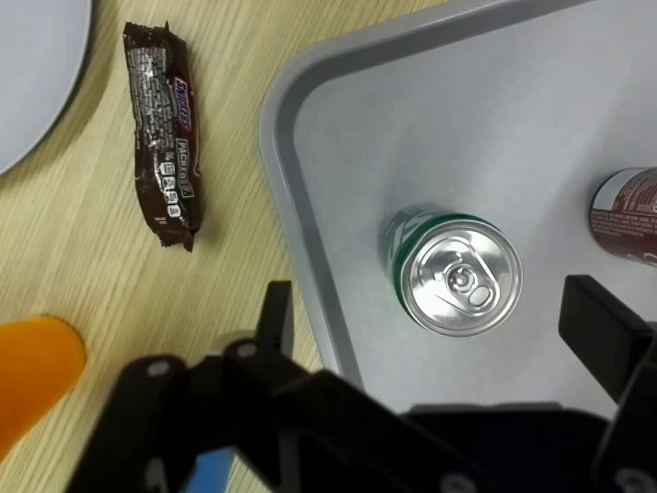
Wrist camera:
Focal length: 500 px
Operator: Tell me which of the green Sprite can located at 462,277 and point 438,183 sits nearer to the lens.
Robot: Looks like the green Sprite can located at 462,277.
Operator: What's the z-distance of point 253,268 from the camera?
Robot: 332 mm, roughly.
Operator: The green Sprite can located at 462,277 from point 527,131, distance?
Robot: 147 mm
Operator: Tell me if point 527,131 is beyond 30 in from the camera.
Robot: No
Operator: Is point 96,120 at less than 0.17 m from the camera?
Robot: No
